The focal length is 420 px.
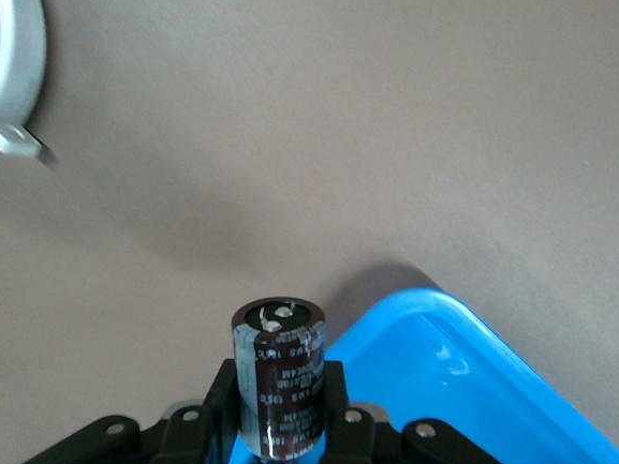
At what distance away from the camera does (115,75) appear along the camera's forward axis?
0.236m

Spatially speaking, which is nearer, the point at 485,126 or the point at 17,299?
the point at 485,126

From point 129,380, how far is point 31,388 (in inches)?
2.65

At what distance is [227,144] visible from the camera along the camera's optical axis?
24.3 cm

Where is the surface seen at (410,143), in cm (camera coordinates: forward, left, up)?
(24.2, -5.8, 5.2)

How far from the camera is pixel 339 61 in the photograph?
234mm

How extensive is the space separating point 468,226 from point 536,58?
101 mm

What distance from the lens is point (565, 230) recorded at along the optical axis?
0.825 ft

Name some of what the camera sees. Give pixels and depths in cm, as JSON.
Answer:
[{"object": "electrolytic capacitor", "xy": [280, 371], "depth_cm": 12.4}]

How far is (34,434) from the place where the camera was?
0.281 meters

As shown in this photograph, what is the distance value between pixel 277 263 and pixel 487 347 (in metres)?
0.130

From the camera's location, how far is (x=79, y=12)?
23.0 centimetres

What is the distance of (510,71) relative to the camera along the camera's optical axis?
0.234 meters

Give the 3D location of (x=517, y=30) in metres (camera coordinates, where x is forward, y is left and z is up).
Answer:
(0.230, -0.115, 0.111)

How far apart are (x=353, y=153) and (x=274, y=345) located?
150mm

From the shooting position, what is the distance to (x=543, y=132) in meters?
0.240

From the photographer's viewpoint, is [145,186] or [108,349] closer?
[145,186]
